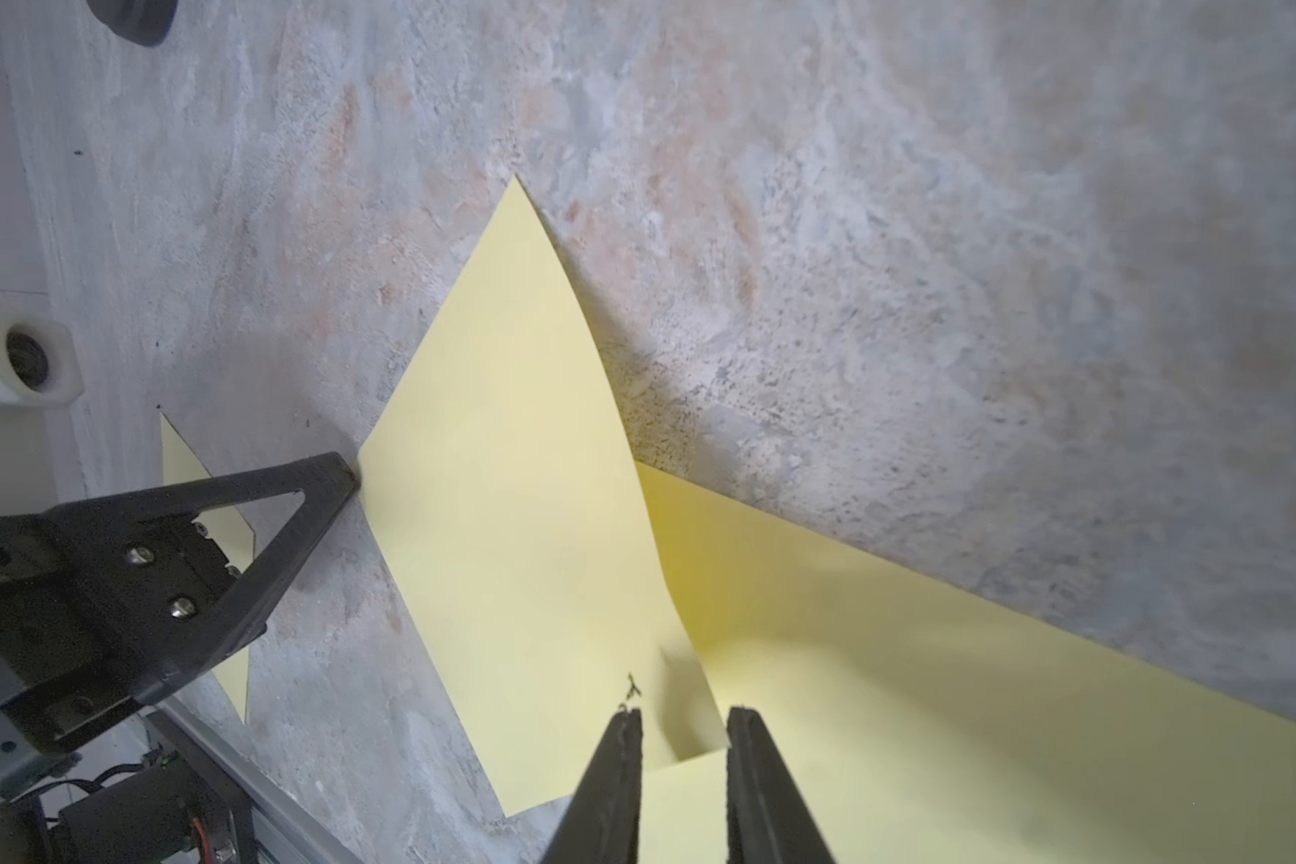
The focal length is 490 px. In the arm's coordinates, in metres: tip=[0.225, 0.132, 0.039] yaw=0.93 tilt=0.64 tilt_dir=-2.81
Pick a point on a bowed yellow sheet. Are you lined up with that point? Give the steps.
Bowed yellow sheet: pixel (971, 737)
Going straight down, the gripper lands at: (753, 656)
Offset right in the image ≈ 0.047 m
Offset up in the image ≈ -0.003 m
Image right, in the arm's axes = (cos(yaw), sin(yaw)) = (cos(0.93), sin(0.93)) = (0.598, 0.802)
Image up, in the arm's axes = (-sin(yaw), cos(yaw)) = (-0.802, 0.598)
Move = offset right · image right + offset up · image up = 0.047 · (0.598, 0.802) + (-0.003) · (-0.802, 0.598) = (0.031, 0.036) m
New position = tip + move = (0.225, 0.132) + (0.031, 0.036) = (0.256, 0.168) m
Distance to move = √(0.031² + 0.036²) = 0.048 m
Lined up (within 0.02 m)? 0.048 ≥ 0.02, so no
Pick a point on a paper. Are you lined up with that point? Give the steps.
Paper: pixel (173, 465)
Going straight down, the gripper lands at: (753, 656)
Offset right in the image ≈ -0.425 m
Offset up in the image ≈ 0.011 m
Image right, in the arm's axes = (cos(yaw), sin(yaw)) = (cos(0.93), sin(0.93)) = (0.598, 0.802)
Image up, in the arm's axes = (-sin(yaw), cos(yaw)) = (-0.802, 0.598)
Move = offset right · image right + offset up · image up = -0.425 · (0.598, 0.802) + 0.011 · (-0.802, 0.598) = (-0.263, -0.334) m
New position = tip + move = (0.225, 0.132) + (-0.263, -0.334) = (-0.038, -0.202) m
Distance to move = √((-0.263)² + (-0.334)²) = 0.425 m
Lined up (within 0.02 m)? 0.425 ≥ 0.02, so no
